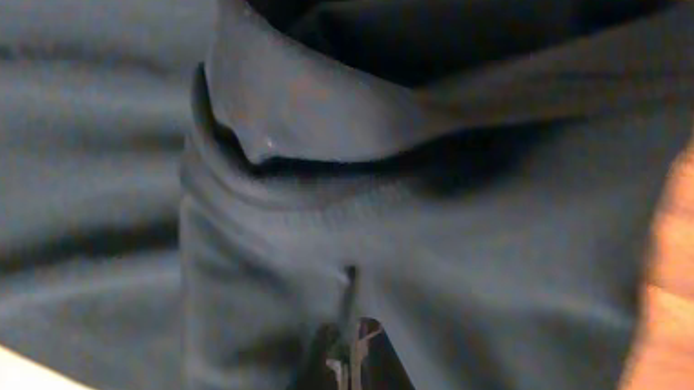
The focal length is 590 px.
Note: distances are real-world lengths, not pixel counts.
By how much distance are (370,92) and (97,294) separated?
13.9cm

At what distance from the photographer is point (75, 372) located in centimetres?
25.6

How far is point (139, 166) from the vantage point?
21.3 centimetres

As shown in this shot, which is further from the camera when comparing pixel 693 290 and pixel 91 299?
pixel 91 299

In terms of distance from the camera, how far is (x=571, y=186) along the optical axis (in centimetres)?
18.2

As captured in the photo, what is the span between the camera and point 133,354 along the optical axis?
9.60 inches

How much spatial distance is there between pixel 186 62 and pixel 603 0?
0.131 m

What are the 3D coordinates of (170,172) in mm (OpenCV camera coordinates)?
(-63, -8, 212)

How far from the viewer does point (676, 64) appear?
166 millimetres

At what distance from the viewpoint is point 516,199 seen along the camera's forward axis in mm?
185

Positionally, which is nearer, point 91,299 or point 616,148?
point 616,148

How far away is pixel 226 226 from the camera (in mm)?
210

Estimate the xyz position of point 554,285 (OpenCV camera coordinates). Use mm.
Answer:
(68, 29, 196)

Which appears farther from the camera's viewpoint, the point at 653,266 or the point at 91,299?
the point at 91,299

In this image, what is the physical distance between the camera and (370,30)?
17.5cm

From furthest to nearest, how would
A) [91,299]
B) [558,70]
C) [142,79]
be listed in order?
[91,299] > [142,79] > [558,70]

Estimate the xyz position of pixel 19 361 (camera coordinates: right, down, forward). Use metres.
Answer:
(-0.145, 0.073, 0.266)

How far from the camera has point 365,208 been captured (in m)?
0.192

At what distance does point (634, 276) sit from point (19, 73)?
22.0 centimetres

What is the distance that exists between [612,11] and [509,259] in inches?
3.27

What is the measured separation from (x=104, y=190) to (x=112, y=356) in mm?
74

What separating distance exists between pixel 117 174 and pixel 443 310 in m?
0.127

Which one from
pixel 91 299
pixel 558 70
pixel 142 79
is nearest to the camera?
pixel 558 70
